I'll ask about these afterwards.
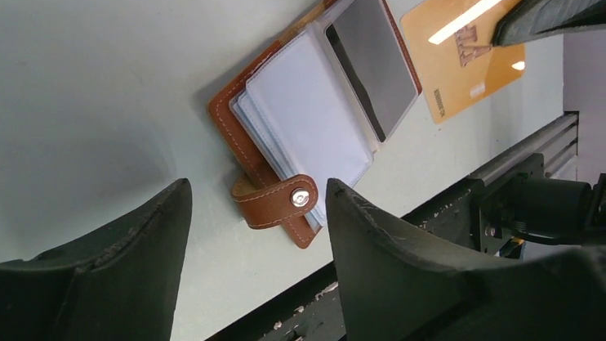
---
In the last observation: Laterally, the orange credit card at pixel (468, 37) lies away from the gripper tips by 100 millimeters right.
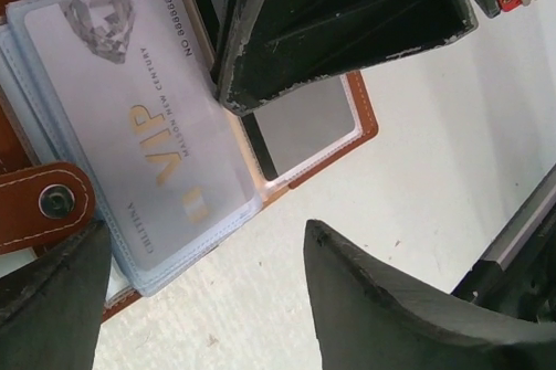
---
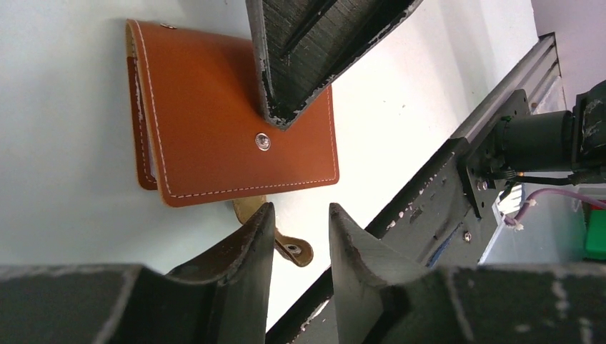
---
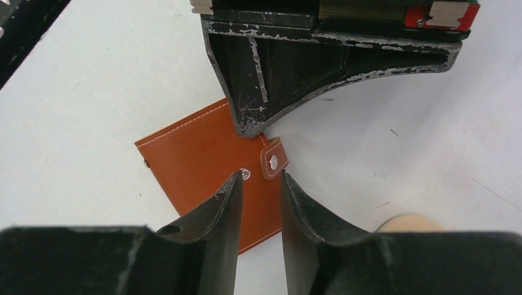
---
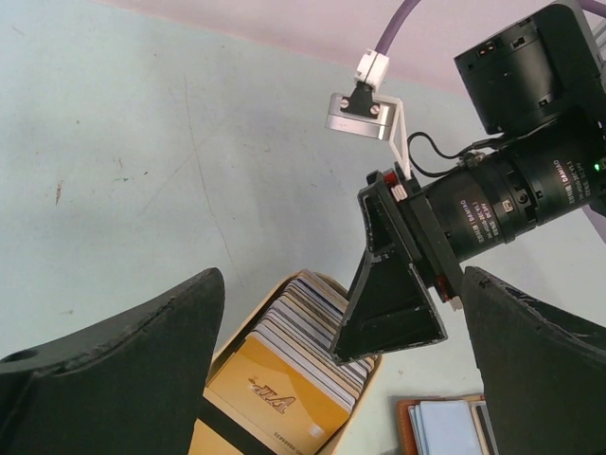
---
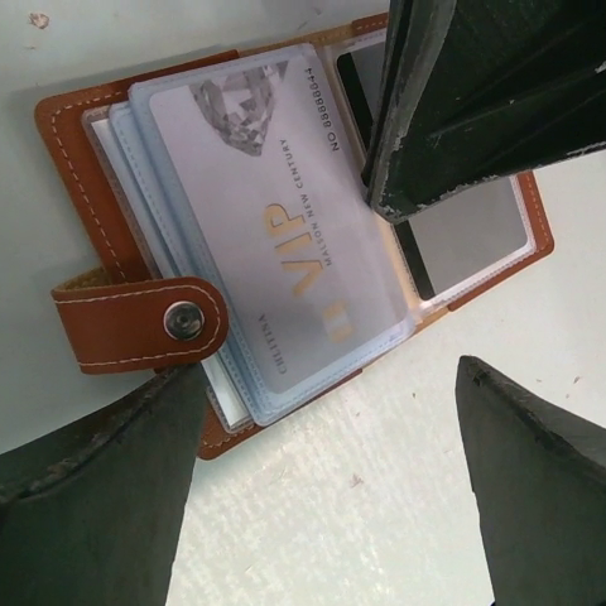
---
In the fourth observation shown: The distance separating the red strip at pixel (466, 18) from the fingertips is 110 millimeters.
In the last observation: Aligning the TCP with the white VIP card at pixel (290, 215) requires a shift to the left.
